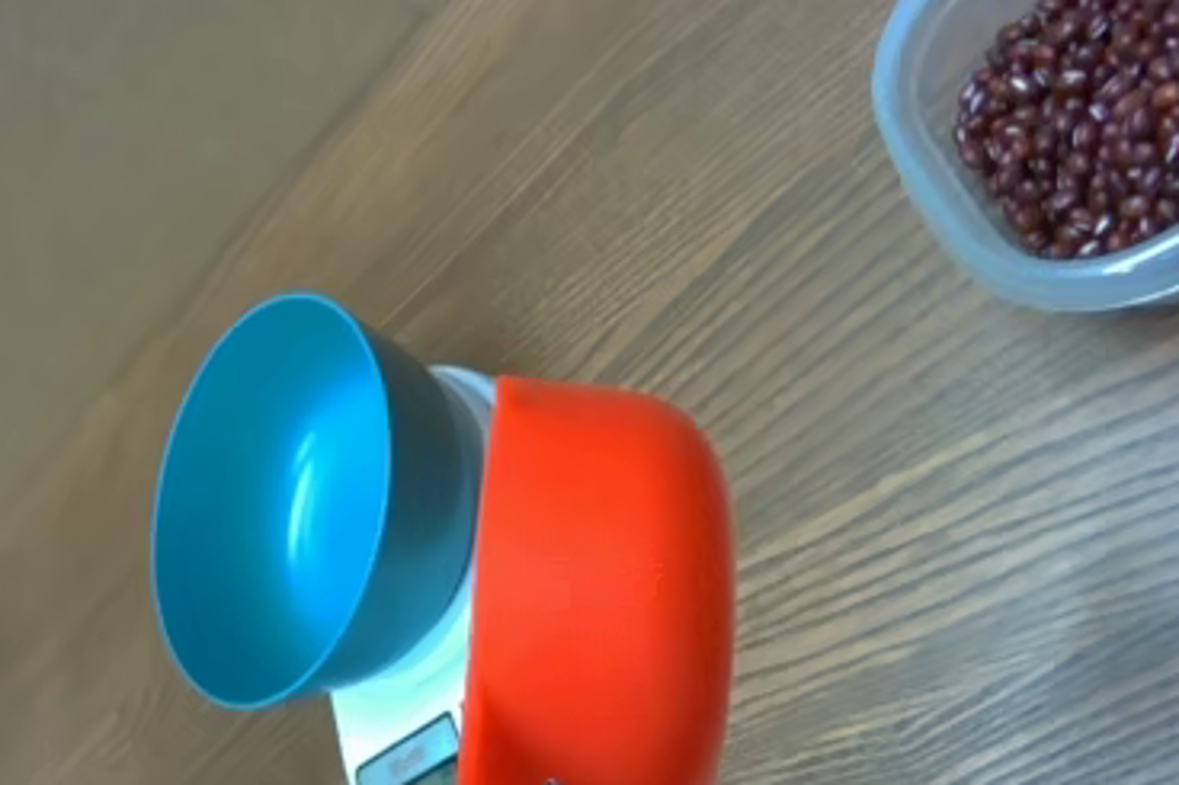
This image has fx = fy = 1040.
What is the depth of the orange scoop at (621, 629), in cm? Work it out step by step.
Real size ≈ 2.8 cm
Endpoints: (474, 618), (733, 639)
Apparent size = sqrt((733 - 474)^2 + (639 - 618)^2) = 260 px
Depth = focal length * real size / apparent size = 1040 * 2.8 / 260 = 11.2 cm
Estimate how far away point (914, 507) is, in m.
0.332
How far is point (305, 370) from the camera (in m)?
0.460
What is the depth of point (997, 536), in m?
0.313
